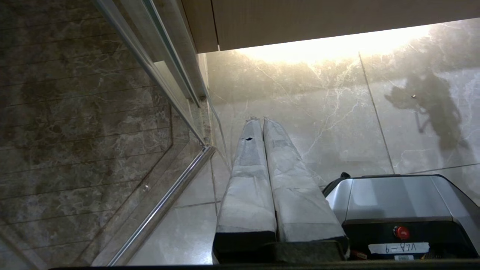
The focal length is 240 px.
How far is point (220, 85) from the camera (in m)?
0.877
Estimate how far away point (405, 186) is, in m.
0.537
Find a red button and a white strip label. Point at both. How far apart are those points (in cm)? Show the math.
Red button: at (401, 233), depth ≈ 51.7 cm
White strip label: at (398, 247), depth ≈ 51.9 cm
Difference across the image ≈ 3.2 cm
Depth difference = 51.9 - 51.7 = 0.2 cm
Straight-line distance = √(difference across the image² + depth difference²) = √(3.2² + 0.2²) = 3.2 cm
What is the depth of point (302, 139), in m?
0.823
